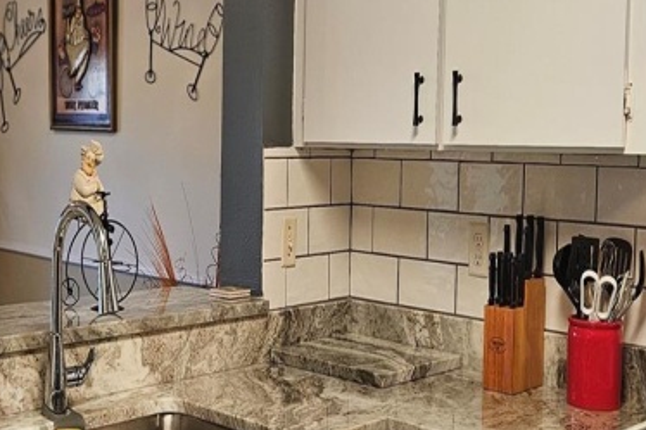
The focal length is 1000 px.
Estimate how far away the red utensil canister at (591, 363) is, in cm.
204.7
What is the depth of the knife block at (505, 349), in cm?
216.6
